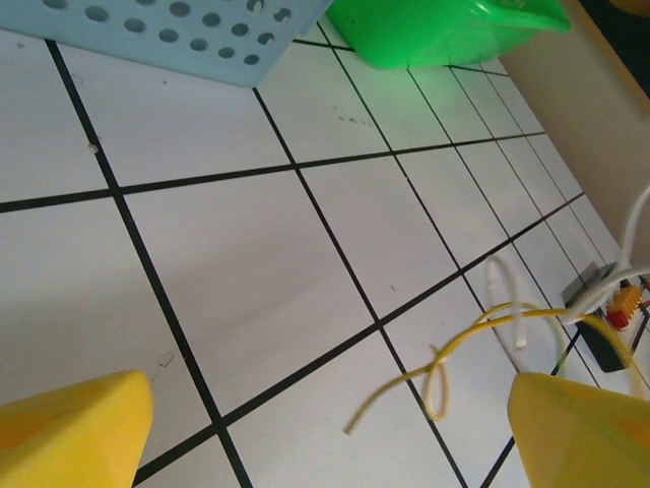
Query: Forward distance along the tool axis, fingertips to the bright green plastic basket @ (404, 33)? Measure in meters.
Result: About 0.268 m along the axis.
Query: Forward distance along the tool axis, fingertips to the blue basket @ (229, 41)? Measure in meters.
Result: About 0.150 m along the axis.
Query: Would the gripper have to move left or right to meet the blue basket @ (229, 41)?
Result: My answer: left.
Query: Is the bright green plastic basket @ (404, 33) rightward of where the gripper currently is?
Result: yes
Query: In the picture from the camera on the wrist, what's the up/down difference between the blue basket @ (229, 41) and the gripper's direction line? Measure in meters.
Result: That's 0.075 m up, gripper frame.
